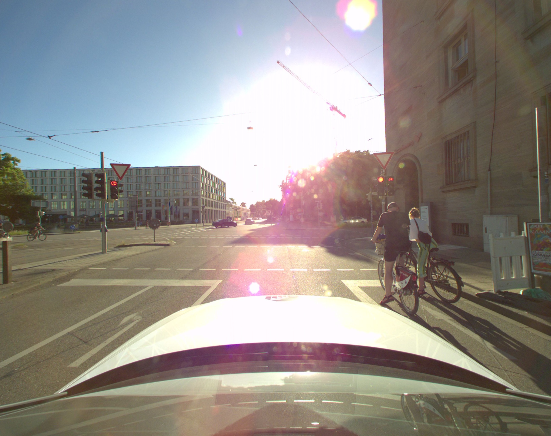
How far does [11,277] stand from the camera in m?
4.92

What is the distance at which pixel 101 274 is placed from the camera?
587 centimetres

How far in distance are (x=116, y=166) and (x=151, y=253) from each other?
4.09 meters

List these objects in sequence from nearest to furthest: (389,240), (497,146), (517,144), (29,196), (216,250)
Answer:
(389,240), (517,144), (497,146), (216,250), (29,196)

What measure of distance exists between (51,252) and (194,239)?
6.92 metres

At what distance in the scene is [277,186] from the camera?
5244 centimetres

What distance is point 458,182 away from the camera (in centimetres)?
883

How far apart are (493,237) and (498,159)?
5436mm

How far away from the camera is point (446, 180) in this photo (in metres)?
9.22

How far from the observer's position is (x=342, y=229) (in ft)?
75.2

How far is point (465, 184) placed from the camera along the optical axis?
323 inches

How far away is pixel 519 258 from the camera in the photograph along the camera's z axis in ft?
12.2

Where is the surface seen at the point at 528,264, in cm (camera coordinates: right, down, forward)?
(442, 84, 365)

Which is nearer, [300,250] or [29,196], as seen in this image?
[300,250]

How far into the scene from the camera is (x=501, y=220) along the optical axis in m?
6.70

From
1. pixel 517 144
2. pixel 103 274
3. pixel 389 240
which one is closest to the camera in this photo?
pixel 389 240

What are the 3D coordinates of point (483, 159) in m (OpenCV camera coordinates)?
(7.48, -2.06, 7.55)

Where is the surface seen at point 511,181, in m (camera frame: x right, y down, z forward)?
(7.47, -1.10, 6.62)

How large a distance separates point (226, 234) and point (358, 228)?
584 inches

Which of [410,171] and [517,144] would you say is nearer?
[517,144]

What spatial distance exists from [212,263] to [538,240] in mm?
7773

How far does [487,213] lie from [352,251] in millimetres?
4938

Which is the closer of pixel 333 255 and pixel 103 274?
pixel 103 274
